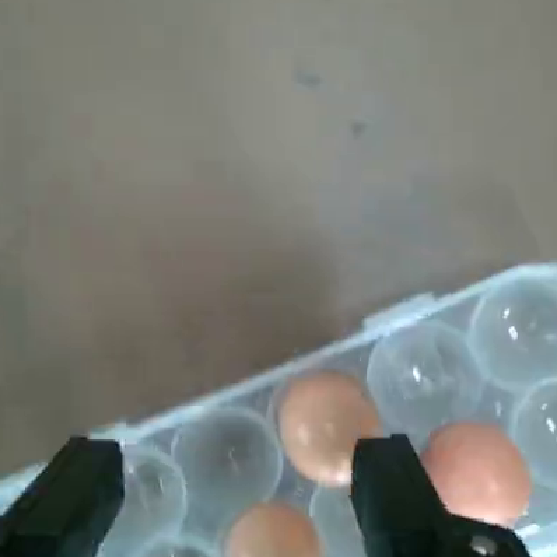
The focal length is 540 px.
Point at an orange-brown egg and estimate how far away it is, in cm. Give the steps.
Position in the image: (273, 545)
Edges: (226, 554), (321, 554)
Span in the image = 321 − 226 = 95 px
Real span ≈ 4.1 cm
Distance = focal length × real span / span in the image = 540 × 4.1 / 95 = 23.3 cm
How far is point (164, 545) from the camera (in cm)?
25.4
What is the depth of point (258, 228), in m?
0.261
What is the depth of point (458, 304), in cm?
23.1
